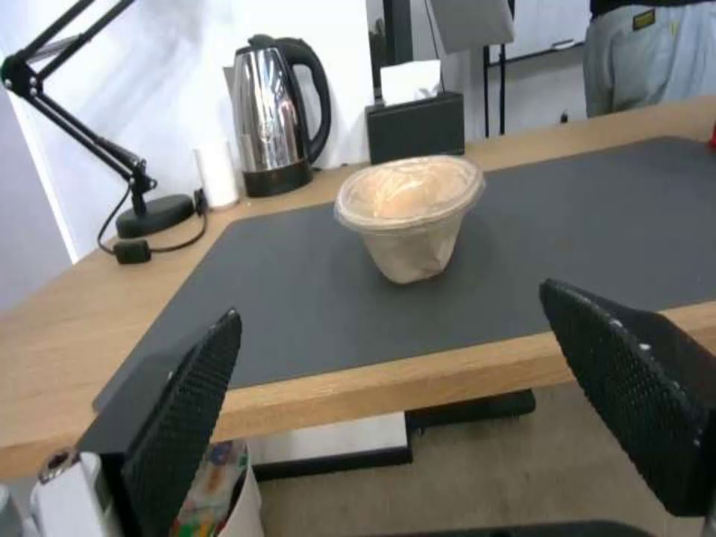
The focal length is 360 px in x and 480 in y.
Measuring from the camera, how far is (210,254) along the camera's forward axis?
53.2cm

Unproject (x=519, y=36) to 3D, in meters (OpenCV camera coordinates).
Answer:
(1.096, -1.193, 2.444)

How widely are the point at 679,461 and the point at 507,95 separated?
303.1cm

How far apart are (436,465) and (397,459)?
13.2 cm

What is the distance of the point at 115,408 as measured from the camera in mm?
76

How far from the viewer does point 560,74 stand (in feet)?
8.624

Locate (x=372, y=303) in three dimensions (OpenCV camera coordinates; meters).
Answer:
(0.015, 0.022, 0.345)

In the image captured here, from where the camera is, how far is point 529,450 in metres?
1.214

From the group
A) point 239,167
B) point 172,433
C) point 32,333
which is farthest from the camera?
point 239,167

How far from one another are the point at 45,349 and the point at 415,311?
393 mm

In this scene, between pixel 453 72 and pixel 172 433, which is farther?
pixel 453 72

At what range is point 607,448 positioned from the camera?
1.175 metres

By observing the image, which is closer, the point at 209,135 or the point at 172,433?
the point at 172,433

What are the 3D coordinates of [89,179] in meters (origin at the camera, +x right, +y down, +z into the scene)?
(-0.668, -0.175, 0.905)

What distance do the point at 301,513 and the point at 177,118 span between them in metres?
0.927

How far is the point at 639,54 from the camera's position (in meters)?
1.063

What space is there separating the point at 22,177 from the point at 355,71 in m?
0.814

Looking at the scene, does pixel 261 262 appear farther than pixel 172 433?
Yes

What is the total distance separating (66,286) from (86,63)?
49.7 cm

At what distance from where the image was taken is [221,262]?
1.645 ft

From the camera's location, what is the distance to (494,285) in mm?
332

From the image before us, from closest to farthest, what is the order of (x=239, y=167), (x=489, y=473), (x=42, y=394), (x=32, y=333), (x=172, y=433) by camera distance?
(x=172, y=433) < (x=42, y=394) < (x=32, y=333) < (x=239, y=167) < (x=489, y=473)

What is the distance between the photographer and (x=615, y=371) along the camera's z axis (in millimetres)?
88
